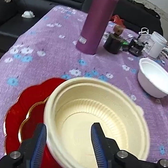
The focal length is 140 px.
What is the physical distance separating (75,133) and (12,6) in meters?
1.472

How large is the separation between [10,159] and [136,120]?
0.178 m

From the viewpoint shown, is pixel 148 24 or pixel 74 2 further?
pixel 148 24

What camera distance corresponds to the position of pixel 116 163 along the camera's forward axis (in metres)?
0.074

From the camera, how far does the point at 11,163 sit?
0.064 m

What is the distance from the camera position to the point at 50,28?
0.453 m

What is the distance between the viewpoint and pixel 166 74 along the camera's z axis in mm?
443

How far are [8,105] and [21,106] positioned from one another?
0.138ft

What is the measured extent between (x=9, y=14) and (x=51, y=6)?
42.9 cm

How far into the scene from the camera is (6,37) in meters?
1.000

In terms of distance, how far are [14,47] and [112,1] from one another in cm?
27.7

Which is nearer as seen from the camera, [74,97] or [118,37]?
[74,97]

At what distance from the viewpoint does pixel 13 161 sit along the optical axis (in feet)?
0.218

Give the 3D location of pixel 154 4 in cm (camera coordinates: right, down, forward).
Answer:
(97.2, -105.7, 155.5)

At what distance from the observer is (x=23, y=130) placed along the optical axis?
0.572ft

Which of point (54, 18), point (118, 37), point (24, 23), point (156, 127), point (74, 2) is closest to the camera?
point (156, 127)

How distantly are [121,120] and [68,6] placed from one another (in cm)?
148.2

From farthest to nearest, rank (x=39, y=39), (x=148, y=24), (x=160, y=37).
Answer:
(x=148, y=24) → (x=160, y=37) → (x=39, y=39)

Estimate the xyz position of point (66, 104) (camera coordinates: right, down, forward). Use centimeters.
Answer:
(-2.4, 2.7, 19.0)

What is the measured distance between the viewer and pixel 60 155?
12.1cm

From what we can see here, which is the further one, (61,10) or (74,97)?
(61,10)

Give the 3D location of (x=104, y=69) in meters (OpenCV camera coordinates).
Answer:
(0.058, -0.041, 0.401)

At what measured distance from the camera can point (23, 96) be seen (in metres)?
0.193
